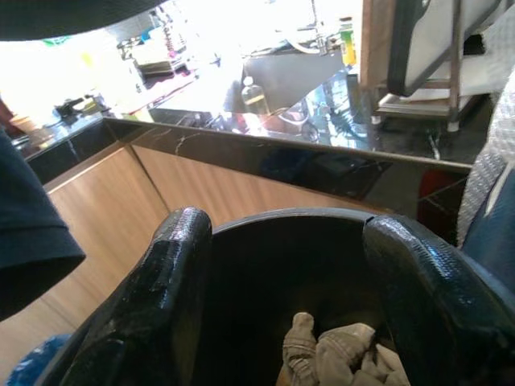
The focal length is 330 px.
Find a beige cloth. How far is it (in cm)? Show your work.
Position in the image: (330, 354)
Edge pixels: (282, 349), (389, 349)
Size in the image = 389 − 282 = 107 px
Physical size ≈ 10.1 cm
Depth = focal length × physical size ÷ size in the image = 330 × 10.1 ÷ 107 = 31.1 cm
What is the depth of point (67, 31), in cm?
14.7
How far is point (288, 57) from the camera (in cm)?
104.4
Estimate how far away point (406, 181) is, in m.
0.434
